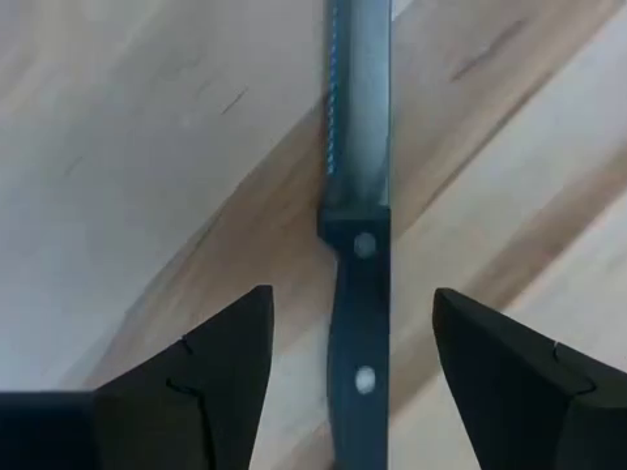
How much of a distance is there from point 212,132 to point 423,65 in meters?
0.063

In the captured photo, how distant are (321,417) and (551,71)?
131 mm

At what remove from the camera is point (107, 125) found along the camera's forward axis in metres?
0.113

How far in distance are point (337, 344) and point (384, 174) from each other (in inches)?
2.03

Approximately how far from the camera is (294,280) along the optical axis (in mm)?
129

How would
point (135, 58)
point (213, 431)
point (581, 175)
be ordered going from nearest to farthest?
point (213, 431) → point (135, 58) → point (581, 175)

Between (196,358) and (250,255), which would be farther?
(250,255)

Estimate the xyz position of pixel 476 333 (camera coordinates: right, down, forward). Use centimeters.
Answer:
(3.0, 1.8, 7.9)

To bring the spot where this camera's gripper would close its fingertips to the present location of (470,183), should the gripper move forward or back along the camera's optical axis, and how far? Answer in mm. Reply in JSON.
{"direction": "forward", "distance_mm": 21}

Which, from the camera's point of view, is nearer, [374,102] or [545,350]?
[545,350]

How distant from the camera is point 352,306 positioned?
12.3cm

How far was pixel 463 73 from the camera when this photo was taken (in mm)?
122

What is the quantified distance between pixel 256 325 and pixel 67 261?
6.9cm

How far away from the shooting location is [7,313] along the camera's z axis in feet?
0.395

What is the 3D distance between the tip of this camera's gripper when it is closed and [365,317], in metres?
0.016

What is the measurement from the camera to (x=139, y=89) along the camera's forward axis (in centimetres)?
11.2

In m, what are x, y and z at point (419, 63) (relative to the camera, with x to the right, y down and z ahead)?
(0.030, -0.049, 0.120)

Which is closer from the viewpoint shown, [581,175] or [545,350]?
[545,350]

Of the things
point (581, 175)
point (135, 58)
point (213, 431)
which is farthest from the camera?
point (581, 175)

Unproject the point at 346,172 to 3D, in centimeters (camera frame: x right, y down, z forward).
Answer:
(0.9, -1.7, 11.8)

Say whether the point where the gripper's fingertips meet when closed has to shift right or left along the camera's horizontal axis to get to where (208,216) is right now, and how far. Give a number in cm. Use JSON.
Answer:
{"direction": "left", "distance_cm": 4.1}

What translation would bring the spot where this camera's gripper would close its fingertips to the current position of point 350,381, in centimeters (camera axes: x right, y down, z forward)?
(0.1, 2.4, 1.8)

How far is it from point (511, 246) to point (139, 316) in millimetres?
119

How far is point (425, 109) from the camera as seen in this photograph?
12.3 centimetres

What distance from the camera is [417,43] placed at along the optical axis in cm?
11.9

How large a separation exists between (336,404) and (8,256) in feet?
0.341

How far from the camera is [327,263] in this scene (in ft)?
0.425
